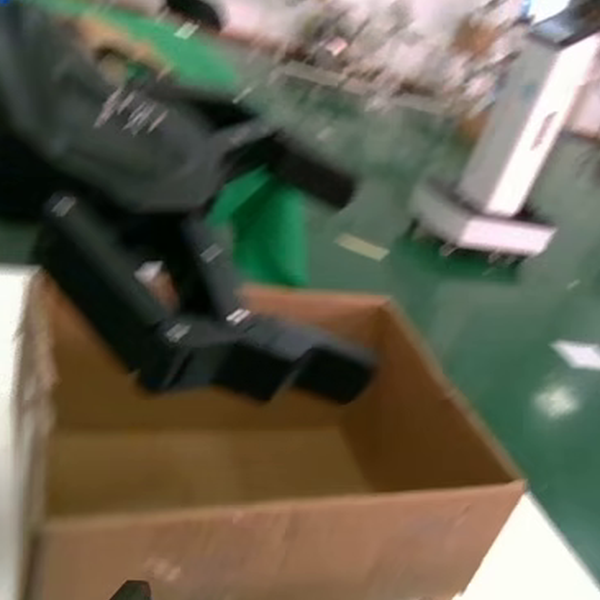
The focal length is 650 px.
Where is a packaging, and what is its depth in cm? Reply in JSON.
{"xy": [299, 518], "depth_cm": 36.2}
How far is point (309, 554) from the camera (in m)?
0.387
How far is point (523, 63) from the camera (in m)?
2.784
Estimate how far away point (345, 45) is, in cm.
522.7
